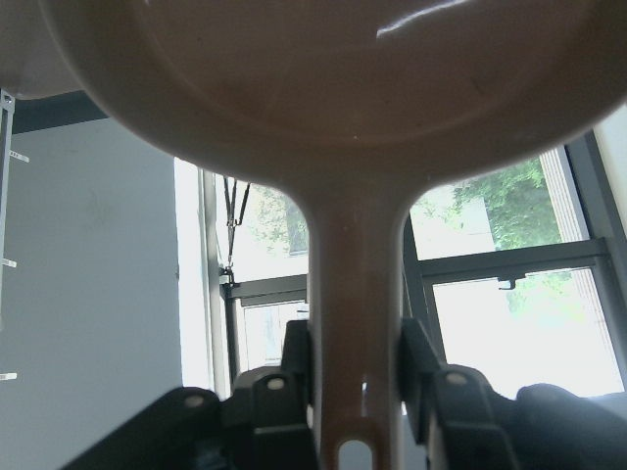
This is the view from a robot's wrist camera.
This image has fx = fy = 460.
What's the depth to the spot at column 488, row 72?
Options: 0.64 m | 0.29 m | 0.43 m | 0.19 m
Answer: 0.19 m
Which of the spot at column 550, row 124 and the spot at column 259, row 26 is the camera farther from?
Options: the spot at column 550, row 124 | the spot at column 259, row 26
Answer: the spot at column 259, row 26
Please report the distance between the lens and the spot at column 158, row 64.
Options: 0.99 m | 0.57 m | 0.19 m | 0.33 m
Answer: 0.19 m
Next, the distance between the spot at column 321, row 215 and the spot at column 259, row 26.
Options: 0.09 m | 0.15 m
Answer: 0.09 m
